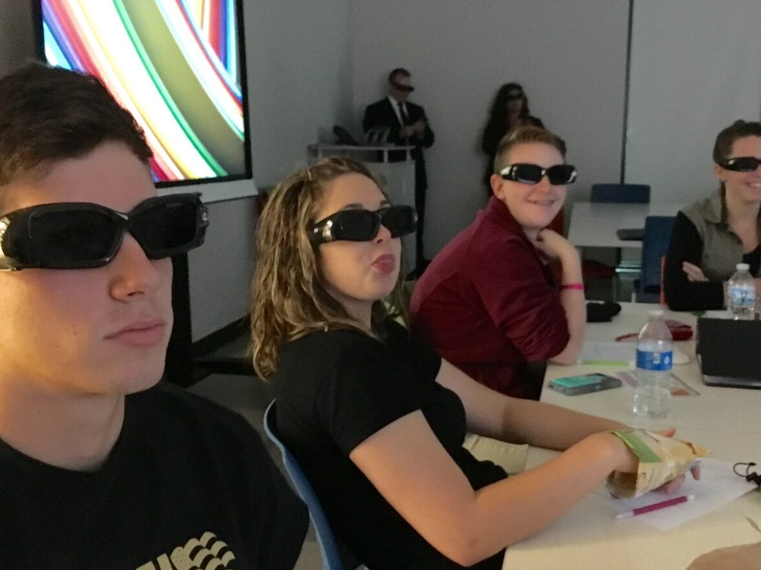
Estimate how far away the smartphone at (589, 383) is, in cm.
180.3
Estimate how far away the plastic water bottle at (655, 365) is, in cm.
171.1
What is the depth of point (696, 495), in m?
1.24
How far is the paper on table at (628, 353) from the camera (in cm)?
205.5
